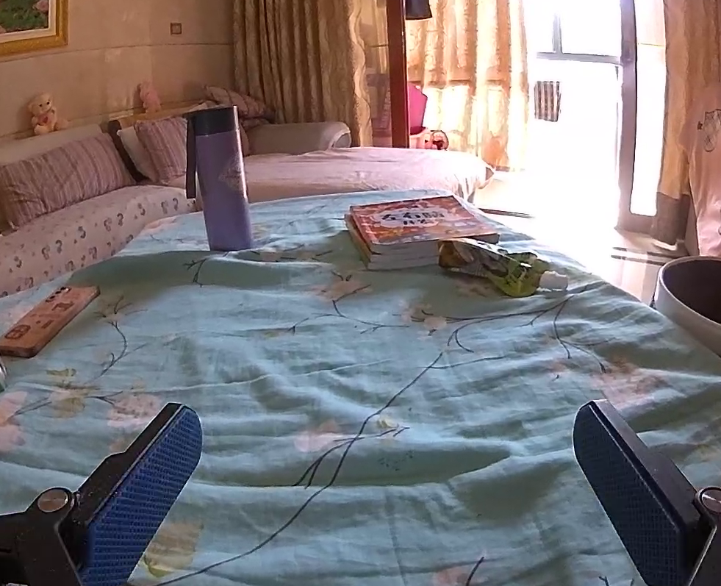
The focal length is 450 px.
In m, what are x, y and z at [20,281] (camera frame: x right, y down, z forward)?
(-1.106, -0.023, 1.168)

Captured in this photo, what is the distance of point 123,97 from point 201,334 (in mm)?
2518

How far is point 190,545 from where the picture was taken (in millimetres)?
194

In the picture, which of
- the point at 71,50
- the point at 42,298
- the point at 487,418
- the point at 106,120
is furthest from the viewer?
the point at 106,120

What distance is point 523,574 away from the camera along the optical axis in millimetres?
167

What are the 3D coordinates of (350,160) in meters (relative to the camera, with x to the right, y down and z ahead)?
(-0.046, -0.591, 1.975)

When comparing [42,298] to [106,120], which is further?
[106,120]

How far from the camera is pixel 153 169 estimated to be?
2057 millimetres

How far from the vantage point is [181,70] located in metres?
2.529

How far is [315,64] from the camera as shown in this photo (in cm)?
252.2

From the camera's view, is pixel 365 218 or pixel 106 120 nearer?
pixel 365 218

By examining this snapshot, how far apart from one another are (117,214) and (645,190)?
2.481 meters

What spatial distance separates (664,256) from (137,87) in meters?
3.026

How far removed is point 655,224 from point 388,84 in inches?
69.83

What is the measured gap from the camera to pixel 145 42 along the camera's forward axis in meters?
2.242

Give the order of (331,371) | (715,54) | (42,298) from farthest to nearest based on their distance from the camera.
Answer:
(715,54)
(42,298)
(331,371)

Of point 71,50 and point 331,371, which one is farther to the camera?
point 71,50

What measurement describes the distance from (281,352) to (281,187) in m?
1.374

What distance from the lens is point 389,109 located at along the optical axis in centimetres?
266.3

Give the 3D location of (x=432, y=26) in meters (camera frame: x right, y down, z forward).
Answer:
(0.605, -2.308, 3.425)

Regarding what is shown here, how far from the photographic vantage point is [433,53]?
3528mm

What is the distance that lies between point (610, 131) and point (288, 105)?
8.003 ft

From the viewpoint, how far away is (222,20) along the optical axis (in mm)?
2663
